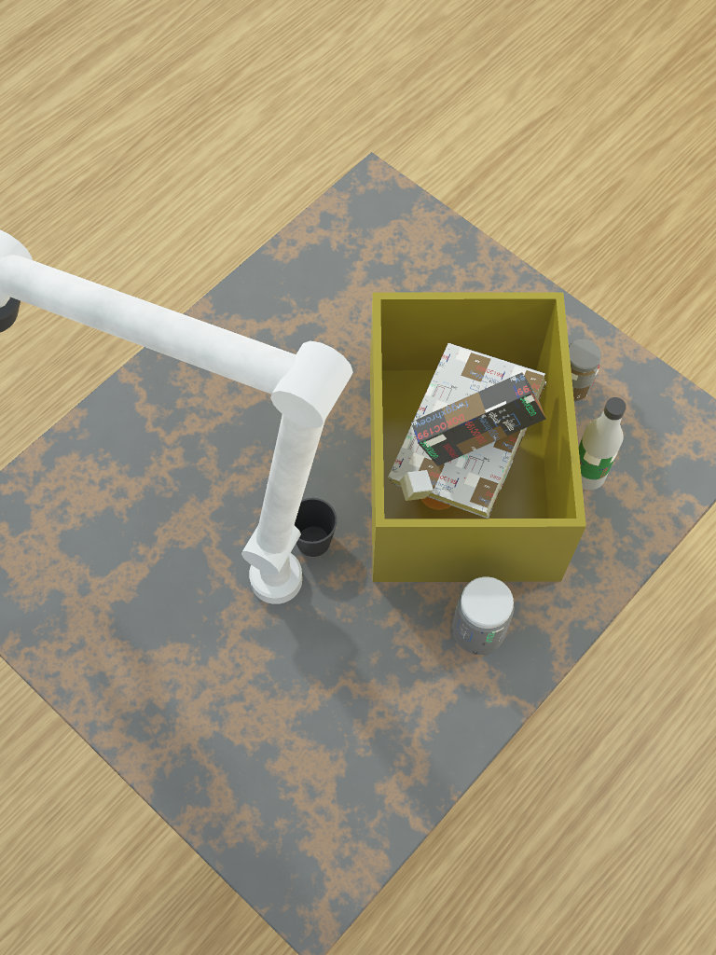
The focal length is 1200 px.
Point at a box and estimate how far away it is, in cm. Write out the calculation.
Position in the image: (478, 420)
Edge pixels: (421, 445), (535, 395)
Size in the image = √((535 - 421)² + (445 - 395)²) = 124 px
True size ≈ 18.1 cm
Distance = focal length · true size / size in the image = 1200 · 18.1 / 124 = 175.2 cm
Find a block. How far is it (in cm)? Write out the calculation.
Position in the image: (416, 485)
Edge pixels: (402, 489), (429, 481)
Size in the image = √((429 - 402)² + (489 - 481)²) = 28 px
True size ≈ 4.3 cm
Distance = focal length · true size / size in the image = 1200 · 4.3 / 28 = 184.3 cm
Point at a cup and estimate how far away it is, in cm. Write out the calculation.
Position in the image: (315, 526)
Edge pixels: (306, 554), (322, 500)
Size in the image = √((322 - 306)² + (554 - 500)²) = 56 px
True size ≈ 8.8 cm
Distance = focal length · true size / size in the image = 1200 · 8.8 / 56 = 188.6 cm
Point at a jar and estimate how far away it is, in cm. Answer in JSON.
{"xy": [584, 366], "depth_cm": 195.8}
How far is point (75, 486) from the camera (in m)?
1.975
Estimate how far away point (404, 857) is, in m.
1.725
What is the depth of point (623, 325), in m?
3.214
